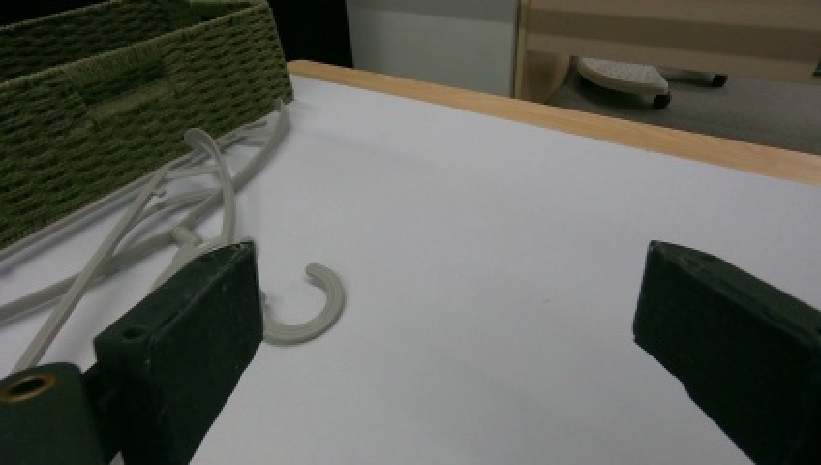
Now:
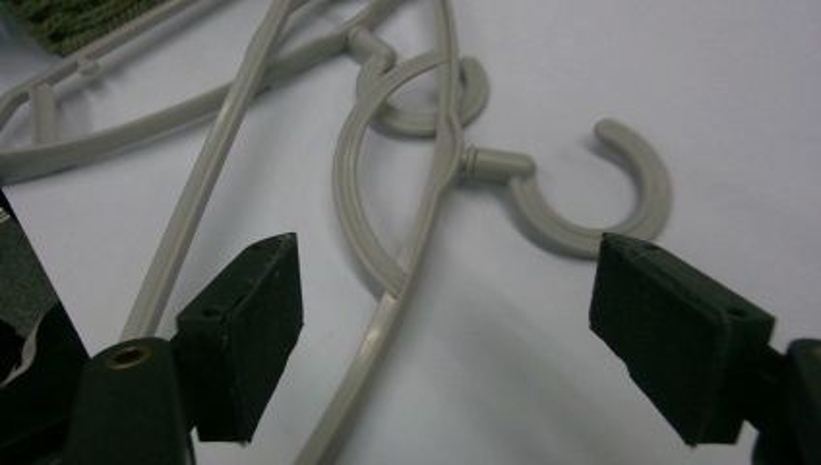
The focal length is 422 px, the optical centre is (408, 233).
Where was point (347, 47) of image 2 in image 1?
[173, 239]
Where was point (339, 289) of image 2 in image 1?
hidden
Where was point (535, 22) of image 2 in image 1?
[295, 211]
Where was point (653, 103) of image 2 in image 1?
[350, 250]
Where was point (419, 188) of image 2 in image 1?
hidden
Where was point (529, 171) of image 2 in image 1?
[263, 298]
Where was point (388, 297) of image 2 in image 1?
hidden
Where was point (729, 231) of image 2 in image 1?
[373, 315]
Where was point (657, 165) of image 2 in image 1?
[338, 284]
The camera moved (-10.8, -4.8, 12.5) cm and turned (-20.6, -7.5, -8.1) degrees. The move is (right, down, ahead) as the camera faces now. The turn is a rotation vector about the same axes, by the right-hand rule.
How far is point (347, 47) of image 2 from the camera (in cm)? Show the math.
Match in image 1: (173, 239)
Lens distortion: small
Corrected for the turn = (173, 239) rotated by (20.6, 7.5, 8.1) degrees = (239, 55)
Shift in x = 239 - 347 = -108 px
Pixels from centre = 239 - 408 = -169 px
Depth = (focal length · move right - pixels from centre · move ahead) / shift = (422 · (-10.8) - (-169) · 12.5) / (-108) = (-4557.6 - (-2112.5)) / (-108) = -2445.1 / (-108) = 22.6 cm
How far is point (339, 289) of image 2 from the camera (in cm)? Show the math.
Match in image 1: hidden, so can't triangulate
Estimated depth ≈ 16.1 cm
